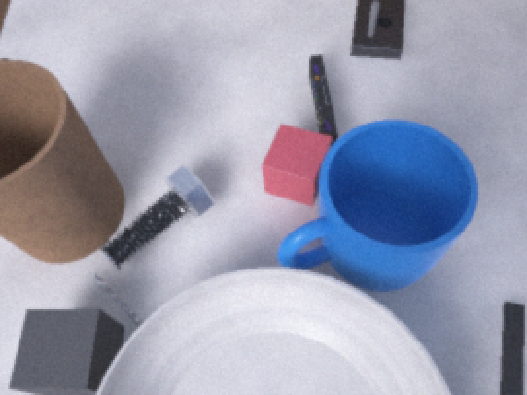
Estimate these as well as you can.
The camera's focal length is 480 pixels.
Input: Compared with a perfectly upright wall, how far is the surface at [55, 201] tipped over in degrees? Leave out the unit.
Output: 2
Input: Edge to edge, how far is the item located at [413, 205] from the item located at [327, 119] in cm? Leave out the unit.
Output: 3.0
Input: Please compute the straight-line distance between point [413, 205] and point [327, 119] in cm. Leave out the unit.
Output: 7.8
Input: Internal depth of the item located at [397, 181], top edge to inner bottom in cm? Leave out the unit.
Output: 6.4
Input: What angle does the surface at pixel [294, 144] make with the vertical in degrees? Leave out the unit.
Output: 90
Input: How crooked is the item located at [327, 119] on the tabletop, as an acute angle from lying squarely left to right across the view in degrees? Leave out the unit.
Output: 85
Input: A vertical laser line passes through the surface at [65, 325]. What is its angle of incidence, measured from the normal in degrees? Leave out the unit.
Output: 0
